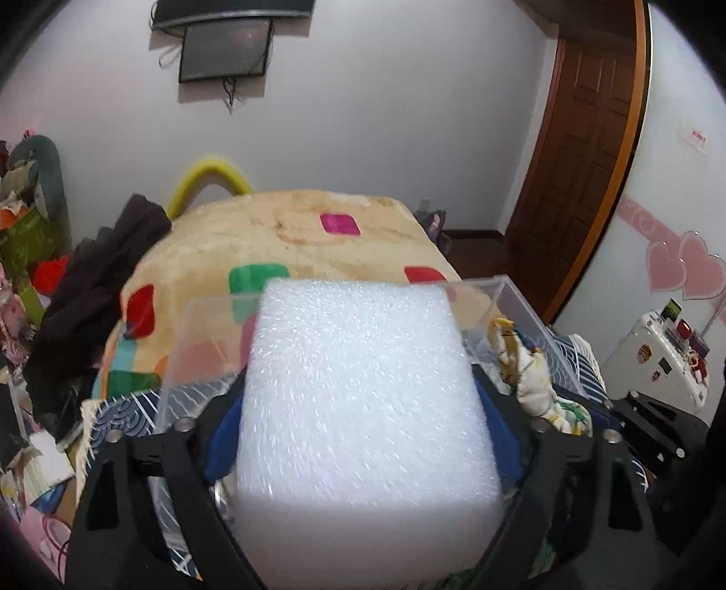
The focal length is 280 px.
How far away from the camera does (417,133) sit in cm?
137.5

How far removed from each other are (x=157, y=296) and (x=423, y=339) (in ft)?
1.499

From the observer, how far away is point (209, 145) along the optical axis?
1025 millimetres

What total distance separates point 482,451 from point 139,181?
1.550 m

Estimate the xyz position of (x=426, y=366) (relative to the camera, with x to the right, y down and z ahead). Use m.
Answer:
(0.021, 0.025, 0.090)

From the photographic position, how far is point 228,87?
878mm

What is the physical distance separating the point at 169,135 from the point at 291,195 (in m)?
0.854

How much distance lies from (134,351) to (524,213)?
2.322 metres

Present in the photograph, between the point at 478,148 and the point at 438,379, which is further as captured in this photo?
the point at 478,148

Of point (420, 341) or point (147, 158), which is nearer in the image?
point (420, 341)

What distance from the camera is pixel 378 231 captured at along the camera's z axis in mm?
659

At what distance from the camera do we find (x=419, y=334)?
99mm

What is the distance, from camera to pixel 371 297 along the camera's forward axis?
11.0 centimetres

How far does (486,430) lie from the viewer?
76 mm

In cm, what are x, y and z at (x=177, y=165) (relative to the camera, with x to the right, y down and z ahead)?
(-88.7, -60.5, 100.5)

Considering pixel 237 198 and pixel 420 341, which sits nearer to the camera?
pixel 420 341

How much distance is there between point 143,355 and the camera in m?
0.332

